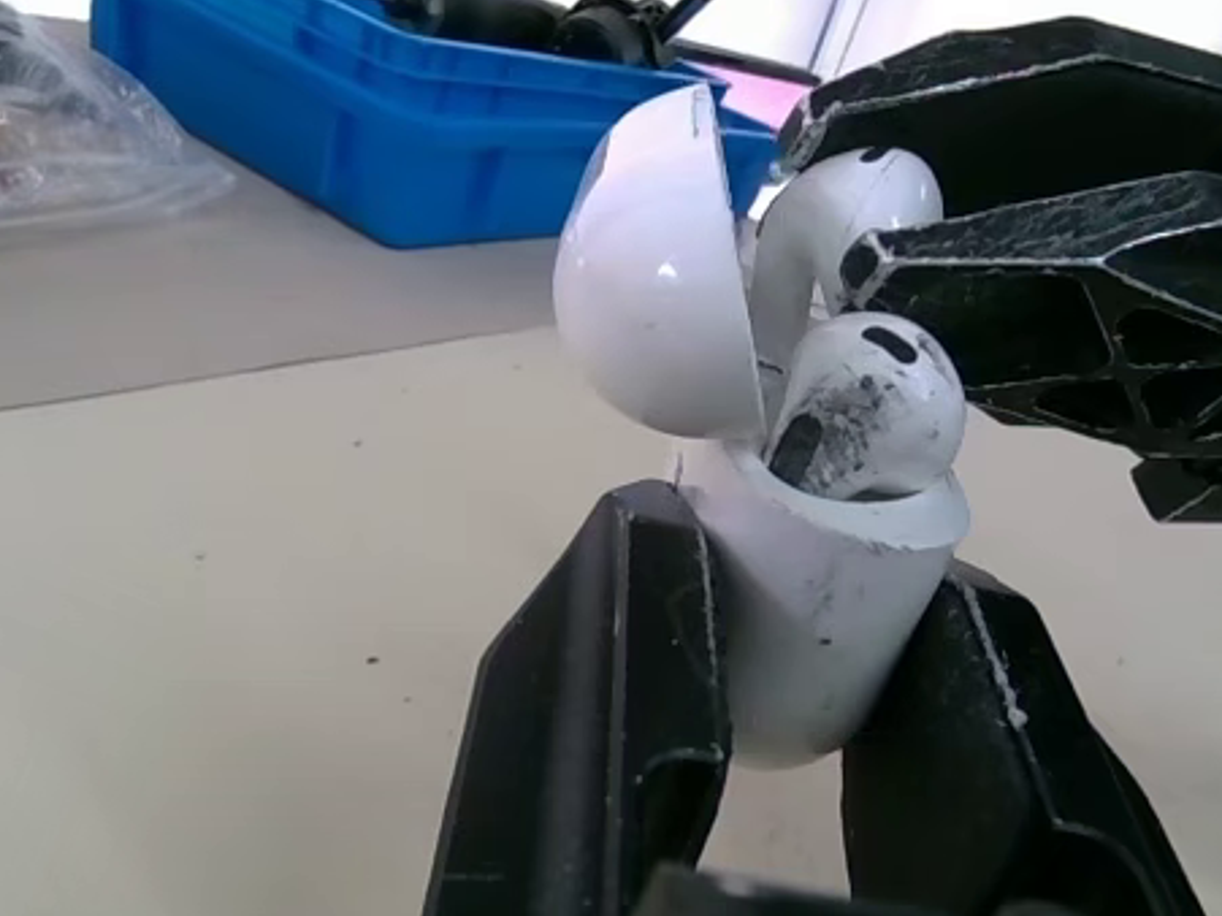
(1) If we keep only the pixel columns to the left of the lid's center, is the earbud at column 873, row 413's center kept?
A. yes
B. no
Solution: B. no
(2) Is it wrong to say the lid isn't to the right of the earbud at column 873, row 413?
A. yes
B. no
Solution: B. no
